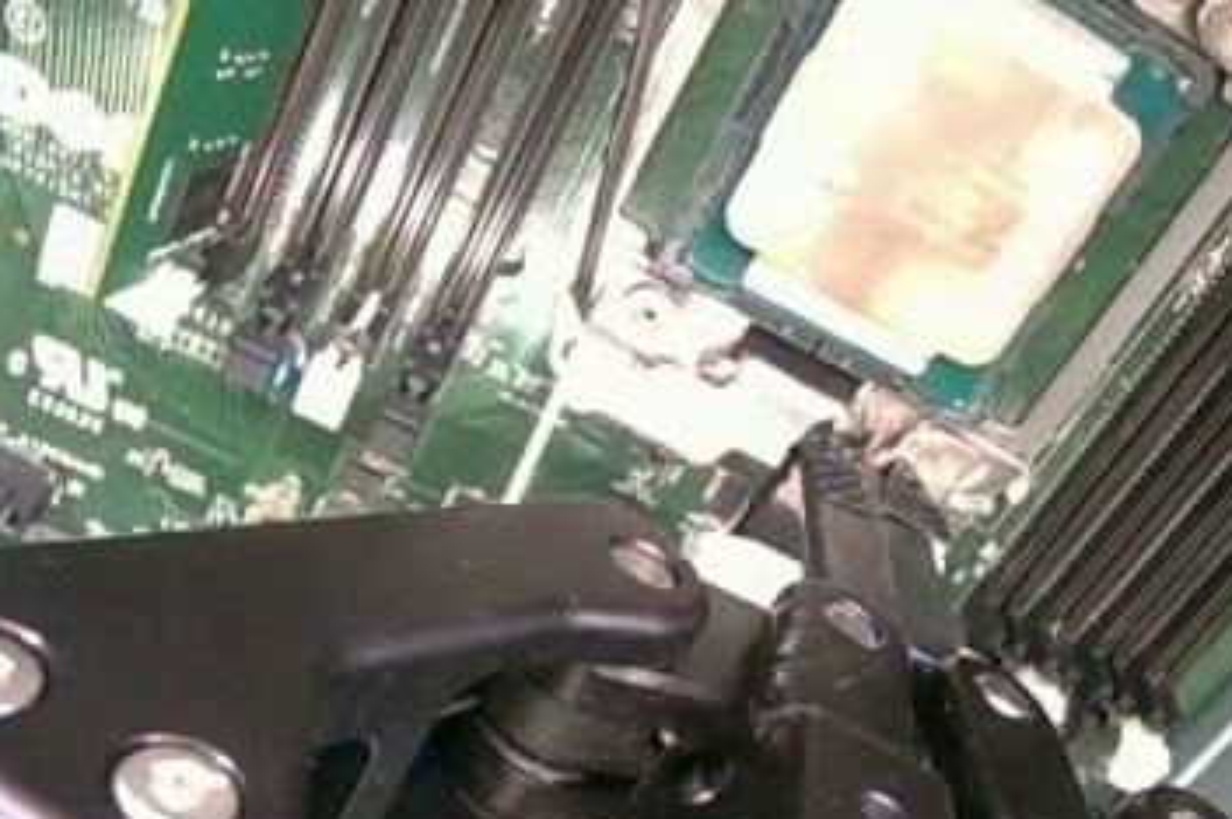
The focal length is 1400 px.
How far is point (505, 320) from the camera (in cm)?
19.7
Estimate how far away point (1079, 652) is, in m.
0.219
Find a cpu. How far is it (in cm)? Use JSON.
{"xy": [932, 145], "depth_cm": 17.5}
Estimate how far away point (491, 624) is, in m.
0.098
